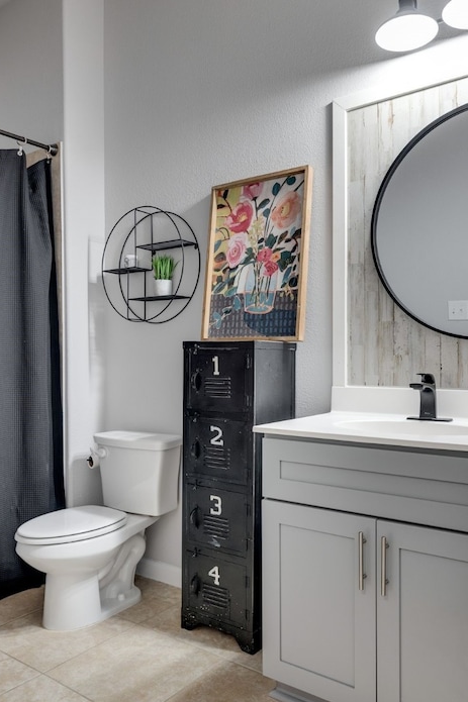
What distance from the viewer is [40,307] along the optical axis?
9.13ft

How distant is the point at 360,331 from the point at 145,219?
127 cm

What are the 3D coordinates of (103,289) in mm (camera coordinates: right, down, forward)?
(-654, -308, 3017)

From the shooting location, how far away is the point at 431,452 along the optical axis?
1.52 meters

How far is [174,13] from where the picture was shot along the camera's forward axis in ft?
9.13

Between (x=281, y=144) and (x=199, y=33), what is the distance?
0.73 meters

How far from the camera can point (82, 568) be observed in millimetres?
2284

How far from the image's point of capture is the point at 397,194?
208 centimetres

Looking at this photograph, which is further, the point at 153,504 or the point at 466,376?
the point at 153,504

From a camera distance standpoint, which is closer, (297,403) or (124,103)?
(297,403)

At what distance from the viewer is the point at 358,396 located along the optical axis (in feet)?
7.05

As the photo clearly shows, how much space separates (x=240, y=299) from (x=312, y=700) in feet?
4.77

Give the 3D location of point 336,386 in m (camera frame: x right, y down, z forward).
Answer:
(0.38, 0.13, 2.20)

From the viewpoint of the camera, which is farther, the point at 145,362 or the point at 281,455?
the point at 145,362

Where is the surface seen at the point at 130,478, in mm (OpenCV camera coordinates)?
(-452, 559, 2617)

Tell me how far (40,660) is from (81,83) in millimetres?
2558

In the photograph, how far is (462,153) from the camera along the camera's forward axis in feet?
6.40

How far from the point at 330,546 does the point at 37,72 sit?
8.79 feet

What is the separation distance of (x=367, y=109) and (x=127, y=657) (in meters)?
2.12

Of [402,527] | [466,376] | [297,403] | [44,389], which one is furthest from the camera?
[44,389]

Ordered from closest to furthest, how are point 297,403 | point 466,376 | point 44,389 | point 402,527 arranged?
point 402,527 → point 466,376 → point 297,403 → point 44,389

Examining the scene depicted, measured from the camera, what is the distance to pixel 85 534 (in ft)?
7.47

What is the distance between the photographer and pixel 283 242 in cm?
236
